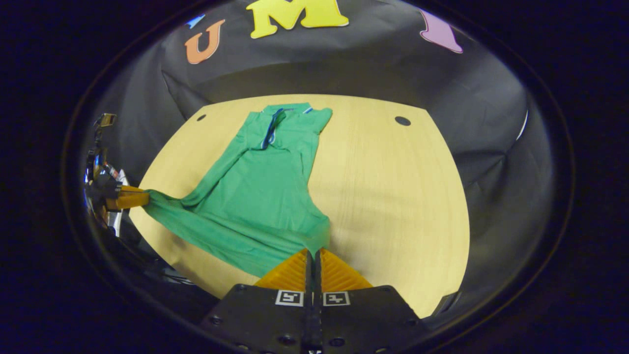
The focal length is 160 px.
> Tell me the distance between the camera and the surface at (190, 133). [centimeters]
46.4 centimetres
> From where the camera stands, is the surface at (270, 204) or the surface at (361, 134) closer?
the surface at (270, 204)
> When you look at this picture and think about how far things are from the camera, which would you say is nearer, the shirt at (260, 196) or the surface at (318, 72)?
the shirt at (260, 196)
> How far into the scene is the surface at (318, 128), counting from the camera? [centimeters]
38.4 centimetres
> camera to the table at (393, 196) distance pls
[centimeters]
27.5 centimetres
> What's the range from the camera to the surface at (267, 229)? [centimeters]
24.8 centimetres
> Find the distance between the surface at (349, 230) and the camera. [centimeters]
24.7 centimetres
